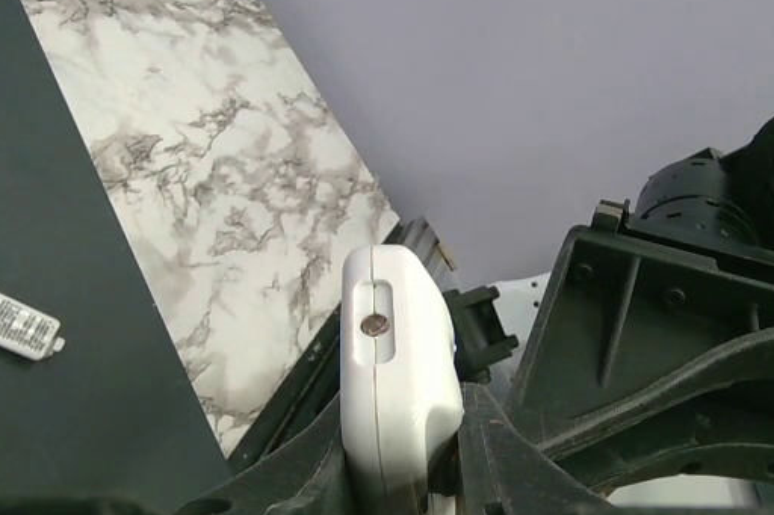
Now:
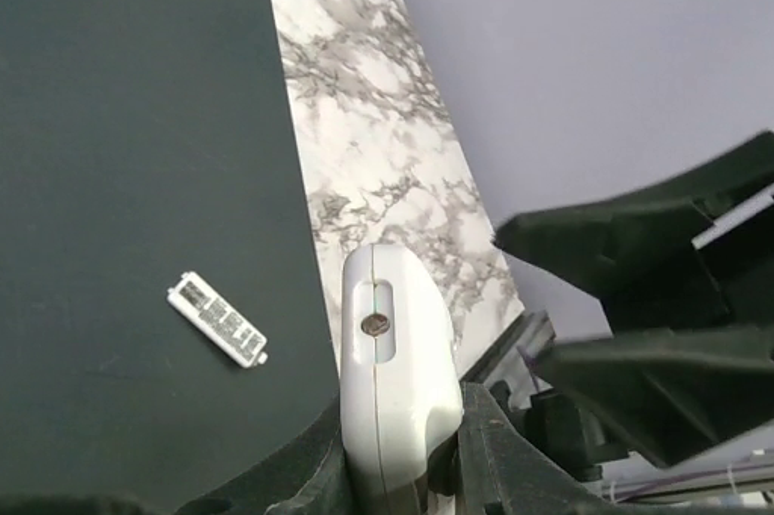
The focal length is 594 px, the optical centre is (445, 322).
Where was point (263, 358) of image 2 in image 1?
[60, 344]
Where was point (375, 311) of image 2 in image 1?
moved
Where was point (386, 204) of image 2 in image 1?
[210, 135]
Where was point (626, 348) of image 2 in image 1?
moved
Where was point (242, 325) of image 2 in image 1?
[22, 313]
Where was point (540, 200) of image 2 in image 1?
[393, 100]
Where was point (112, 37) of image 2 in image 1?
out of view
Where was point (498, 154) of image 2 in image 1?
[338, 56]
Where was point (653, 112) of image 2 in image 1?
out of view
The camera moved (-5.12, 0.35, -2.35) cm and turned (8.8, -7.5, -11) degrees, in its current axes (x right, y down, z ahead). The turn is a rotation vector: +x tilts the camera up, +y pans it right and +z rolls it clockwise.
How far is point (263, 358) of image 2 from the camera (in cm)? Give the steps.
Same point in image 1: (60, 344)
Lens distortion: small
With the camera's turn undone = (60, 344) rotated by (-8.8, 7.5, 11) degrees = (154, 369)
Shift in x = 154 - 263 = -109 px
Pixels from centre = 154 - 445 = -291 px
Depth = (focal length × move right - pixels from centre × move ahead) / shift = (594 × (-5.12) - (-291) × (-2.35)) / (-109) = (-3041.28 - 683.85) / (-109) = -3725.13 / (-109) = 34.2 cm
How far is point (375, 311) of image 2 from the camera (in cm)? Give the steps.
Same point in image 1: it moved, so can't triangulate
Estimated depth ≈ 10.6 cm
